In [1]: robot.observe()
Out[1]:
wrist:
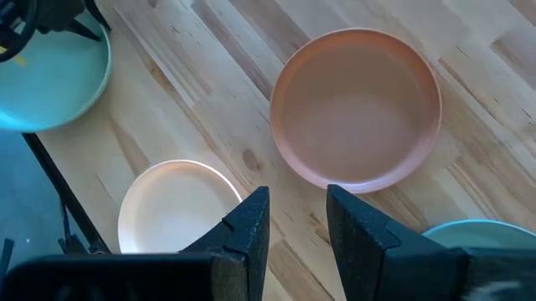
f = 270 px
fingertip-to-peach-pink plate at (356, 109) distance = 9.5 inches.
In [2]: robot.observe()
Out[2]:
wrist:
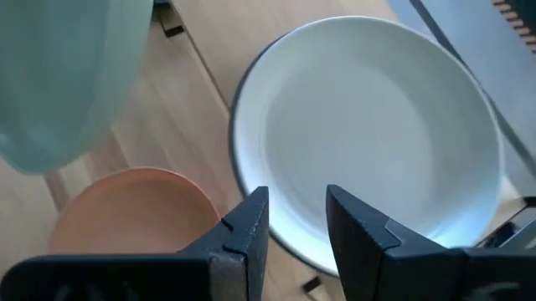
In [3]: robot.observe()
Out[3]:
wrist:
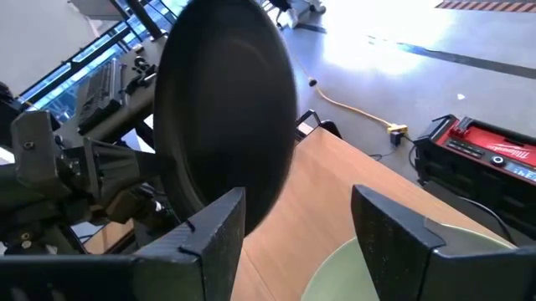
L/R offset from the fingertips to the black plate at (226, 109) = 2.0 inches left.
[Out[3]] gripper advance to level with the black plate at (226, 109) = 5.4 inches.
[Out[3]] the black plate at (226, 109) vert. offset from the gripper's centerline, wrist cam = 0.3 inches up.
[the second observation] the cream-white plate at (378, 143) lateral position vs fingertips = 2.9 inches right.
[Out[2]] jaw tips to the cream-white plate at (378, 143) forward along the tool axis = 4.3 inches.
